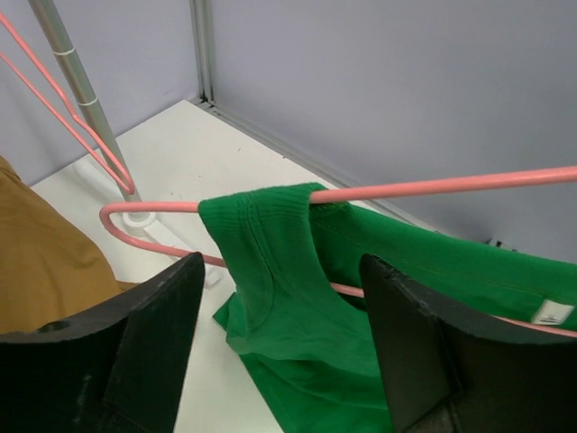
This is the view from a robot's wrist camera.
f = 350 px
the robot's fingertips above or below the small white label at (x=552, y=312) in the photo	Above.
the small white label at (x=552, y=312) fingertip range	122 millimetres.
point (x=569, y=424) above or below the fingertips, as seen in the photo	Below.
